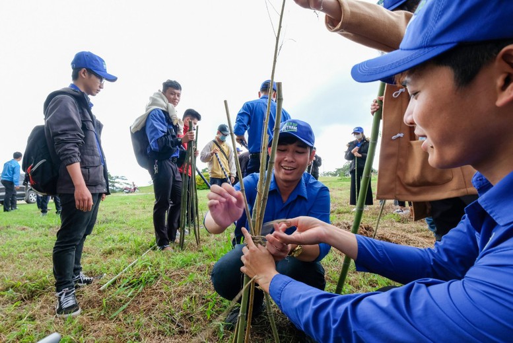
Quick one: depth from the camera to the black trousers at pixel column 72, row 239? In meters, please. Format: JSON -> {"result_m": 1.84}
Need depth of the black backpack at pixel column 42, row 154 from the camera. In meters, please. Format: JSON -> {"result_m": 1.83}
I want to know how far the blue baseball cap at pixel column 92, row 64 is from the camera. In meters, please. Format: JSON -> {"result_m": 1.97}
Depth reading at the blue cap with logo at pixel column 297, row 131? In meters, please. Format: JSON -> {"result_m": 1.57}
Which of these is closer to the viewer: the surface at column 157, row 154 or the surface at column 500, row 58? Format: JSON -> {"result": "surface at column 500, row 58"}
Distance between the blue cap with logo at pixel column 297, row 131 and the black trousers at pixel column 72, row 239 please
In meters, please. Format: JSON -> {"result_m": 1.42}
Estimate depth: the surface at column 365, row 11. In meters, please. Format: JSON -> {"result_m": 1.32}
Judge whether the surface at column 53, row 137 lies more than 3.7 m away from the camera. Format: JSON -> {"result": false}
